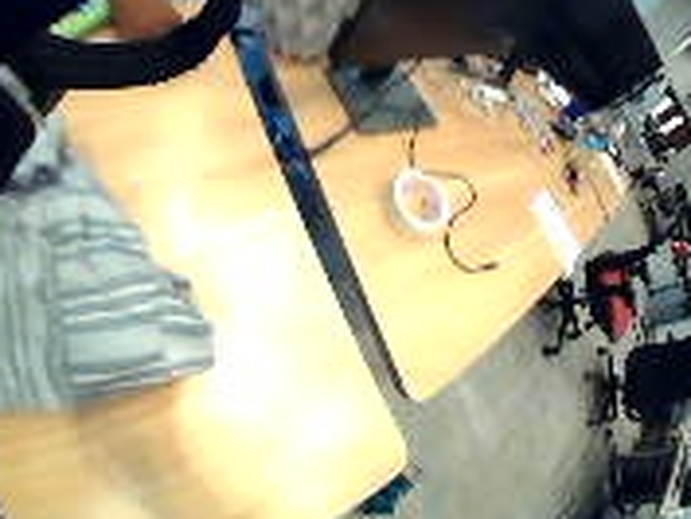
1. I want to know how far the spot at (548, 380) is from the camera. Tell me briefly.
Roughly 156.3 centimetres.
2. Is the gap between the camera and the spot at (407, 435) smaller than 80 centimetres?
No.
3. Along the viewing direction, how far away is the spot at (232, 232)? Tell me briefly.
It's 30.9 centimetres away.
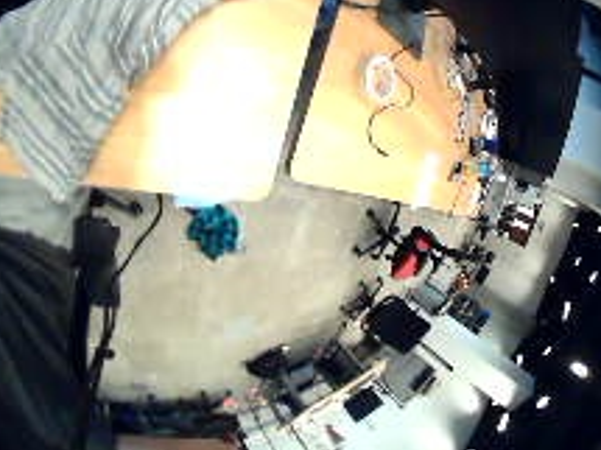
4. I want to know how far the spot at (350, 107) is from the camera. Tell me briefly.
Roughly 43.1 centimetres.
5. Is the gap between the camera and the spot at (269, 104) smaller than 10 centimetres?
No.
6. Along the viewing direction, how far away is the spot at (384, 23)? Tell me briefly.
It's 36.0 centimetres away.
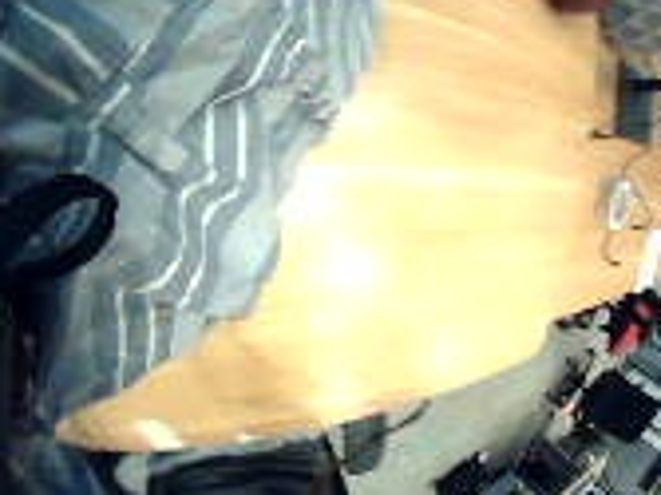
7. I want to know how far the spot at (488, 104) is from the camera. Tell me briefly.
Roughly 31.3 centimetres.
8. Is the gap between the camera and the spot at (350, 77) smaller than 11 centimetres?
No.
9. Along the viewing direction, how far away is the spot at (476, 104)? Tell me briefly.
It's 30.9 centimetres away.
